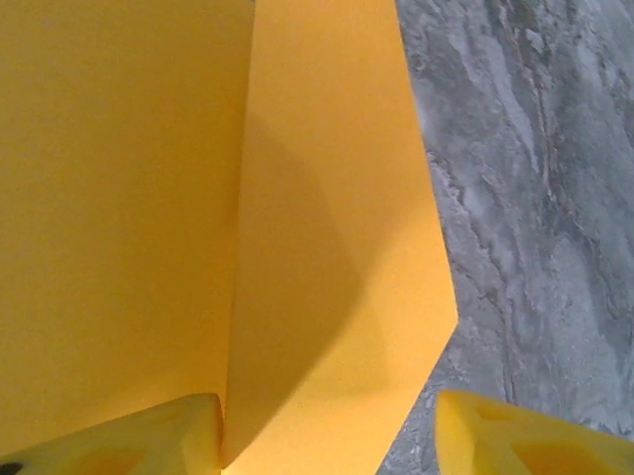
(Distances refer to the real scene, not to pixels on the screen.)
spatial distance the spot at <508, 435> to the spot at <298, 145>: 6 centimetres
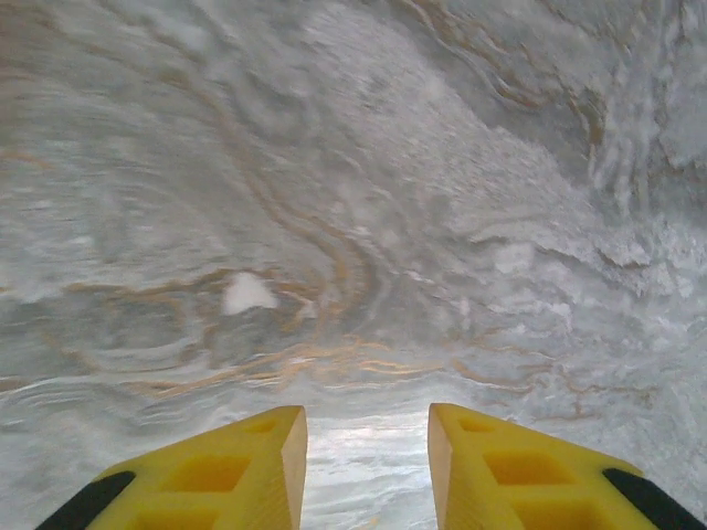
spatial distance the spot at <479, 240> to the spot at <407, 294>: 5 centimetres
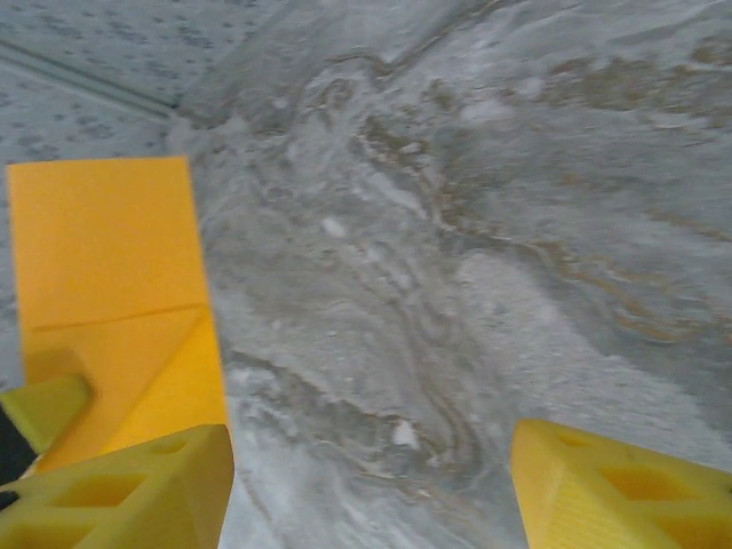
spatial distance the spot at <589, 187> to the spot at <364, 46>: 24 centimetres
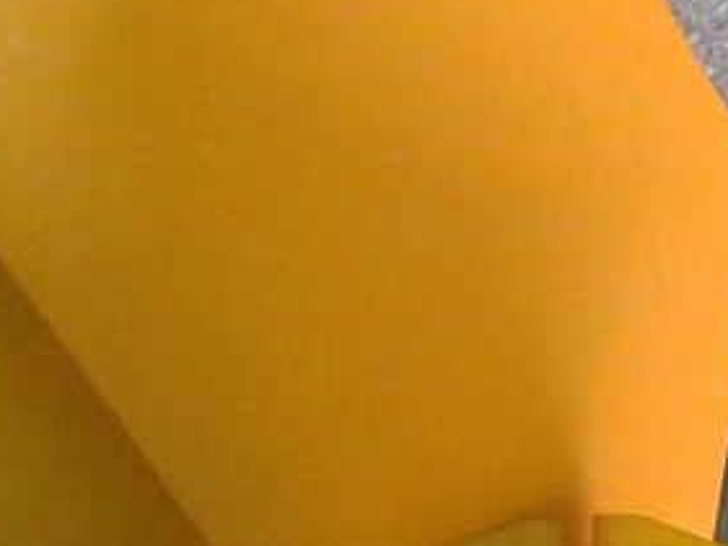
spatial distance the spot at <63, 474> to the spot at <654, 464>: 6 centimetres
